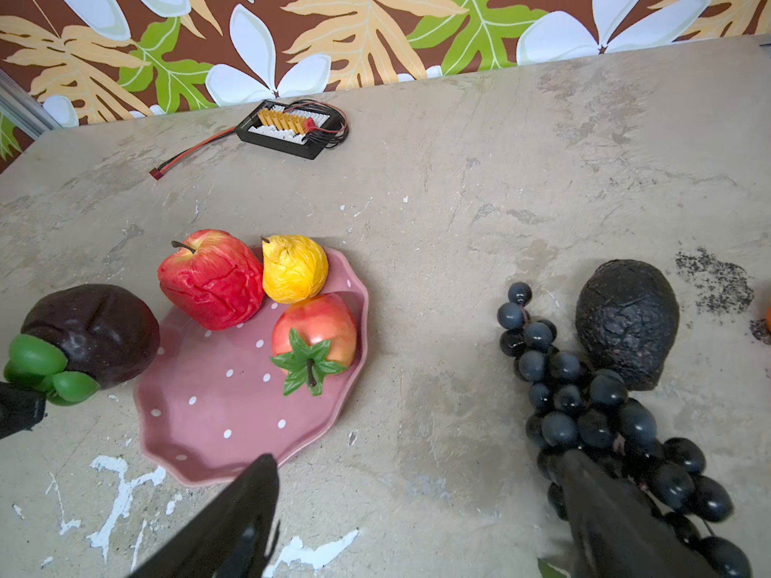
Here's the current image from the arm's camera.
Question: Interpolating halfway from the dark purple fruit located at (708, 502) toward the red apple located at (210, 278), is the new point to the right or left of where you started?
Answer: Left

Question: If the camera were focused on the dark purple fruit located at (708, 502), would switching to the red apple located at (210, 278) mean focusing nearer?
Answer: No

Question: Turned upside down, would this picture show the dark purple fruit located at (708, 502) on the gripper's left?
Answer: Yes

Question: Making a collage where they overlap and the real depth order is kept, which of the dark purple fruit located at (708, 502) or the red apple located at (210, 278) goes in front?
Answer: The dark purple fruit

Question: To crop away whatever lies beyond the red apple located at (210, 278), on the side opposite the rough dark avocado located at (628, 306), which edge of the image would you trim, right or left?
Answer: Left

